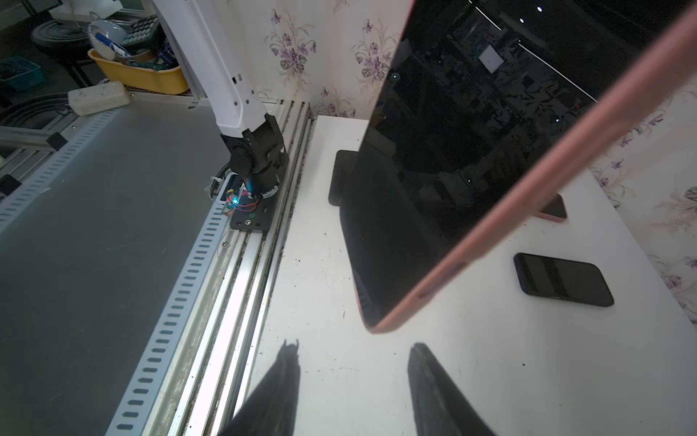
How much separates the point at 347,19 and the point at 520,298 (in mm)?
638

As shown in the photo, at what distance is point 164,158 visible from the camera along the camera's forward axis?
1.764 feet

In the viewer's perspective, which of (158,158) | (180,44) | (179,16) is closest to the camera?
(179,16)

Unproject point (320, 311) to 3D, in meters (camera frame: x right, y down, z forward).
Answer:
(-0.051, 0.140, 0.382)

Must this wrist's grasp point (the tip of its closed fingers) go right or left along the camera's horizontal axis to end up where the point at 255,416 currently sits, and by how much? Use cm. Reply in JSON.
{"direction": "left", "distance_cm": 2.7}

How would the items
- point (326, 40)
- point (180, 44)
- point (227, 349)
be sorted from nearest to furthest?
point (180, 44) → point (227, 349) → point (326, 40)

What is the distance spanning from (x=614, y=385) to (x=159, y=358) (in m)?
0.641

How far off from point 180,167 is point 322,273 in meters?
0.388

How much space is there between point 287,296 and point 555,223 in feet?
1.809

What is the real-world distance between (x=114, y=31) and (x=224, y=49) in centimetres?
57.9

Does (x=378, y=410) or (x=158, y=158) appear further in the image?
(x=158, y=158)

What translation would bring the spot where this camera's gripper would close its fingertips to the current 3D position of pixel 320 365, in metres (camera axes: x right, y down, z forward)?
(-0.045, 0.145, 0.246)

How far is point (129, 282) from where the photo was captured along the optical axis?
0.384m

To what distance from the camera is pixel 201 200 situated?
48.2cm

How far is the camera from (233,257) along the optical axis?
0.421 meters

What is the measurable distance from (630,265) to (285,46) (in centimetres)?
85.6

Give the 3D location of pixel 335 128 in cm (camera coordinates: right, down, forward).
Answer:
(-4.6, -21.4, 64.1)

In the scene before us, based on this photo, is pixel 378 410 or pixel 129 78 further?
pixel 129 78

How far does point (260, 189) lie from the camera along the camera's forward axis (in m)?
0.468

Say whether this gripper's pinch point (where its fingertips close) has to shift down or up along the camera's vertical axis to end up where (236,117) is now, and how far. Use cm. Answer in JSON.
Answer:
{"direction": "up", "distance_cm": 18.4}

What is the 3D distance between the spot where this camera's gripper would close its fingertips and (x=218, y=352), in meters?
0.336

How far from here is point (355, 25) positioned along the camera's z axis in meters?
0.563

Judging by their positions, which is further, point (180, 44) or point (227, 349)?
point (227, 349)

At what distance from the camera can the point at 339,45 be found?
0.592 meters

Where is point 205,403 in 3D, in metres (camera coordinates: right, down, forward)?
(-0.188, 0.222, 0.309)

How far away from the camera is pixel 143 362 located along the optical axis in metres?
0.329

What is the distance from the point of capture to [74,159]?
1.698 feet
